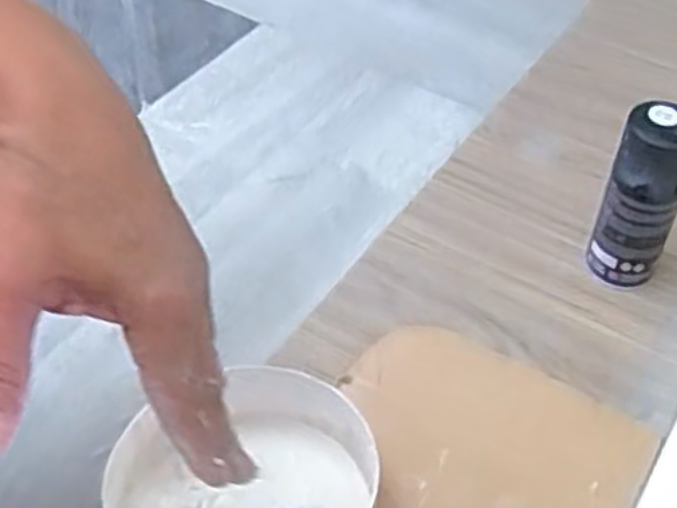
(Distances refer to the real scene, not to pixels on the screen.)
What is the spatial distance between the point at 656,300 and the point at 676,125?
16.9 centimetres

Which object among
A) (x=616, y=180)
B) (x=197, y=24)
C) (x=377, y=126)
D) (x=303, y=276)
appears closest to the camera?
(x=616, y=180)

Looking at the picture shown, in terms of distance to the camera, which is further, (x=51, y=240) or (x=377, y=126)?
(x=377, y=126)

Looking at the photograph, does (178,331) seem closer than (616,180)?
Yes

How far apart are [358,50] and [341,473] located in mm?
548

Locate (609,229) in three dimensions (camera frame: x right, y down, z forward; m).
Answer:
(0.234, -0.021, 0.778)

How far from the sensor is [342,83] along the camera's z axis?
3.317 ft

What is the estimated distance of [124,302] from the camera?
13.37 inches

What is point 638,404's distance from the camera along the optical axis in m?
0.718

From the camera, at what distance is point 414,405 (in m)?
0.726

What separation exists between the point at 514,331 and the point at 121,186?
49.9 centimetres

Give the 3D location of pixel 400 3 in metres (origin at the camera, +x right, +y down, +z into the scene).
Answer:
(0.077, -0.311, 1.139)

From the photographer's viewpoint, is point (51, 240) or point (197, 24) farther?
point (197, 24)

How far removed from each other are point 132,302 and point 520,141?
68.3cm

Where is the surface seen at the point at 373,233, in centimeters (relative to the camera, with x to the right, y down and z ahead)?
(3.3, -1.9, 86.6)

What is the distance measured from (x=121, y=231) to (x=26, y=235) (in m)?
0.032

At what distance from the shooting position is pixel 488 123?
38.00 inches

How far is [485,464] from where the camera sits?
0.684m

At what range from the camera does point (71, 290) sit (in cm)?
33.9

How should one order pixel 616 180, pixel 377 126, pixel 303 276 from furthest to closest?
pixel 377 126, pixel 303 276, pixel 616 180

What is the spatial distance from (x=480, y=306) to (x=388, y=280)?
3.39 inches

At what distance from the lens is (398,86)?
1017 millimetres

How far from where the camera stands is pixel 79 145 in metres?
0.337
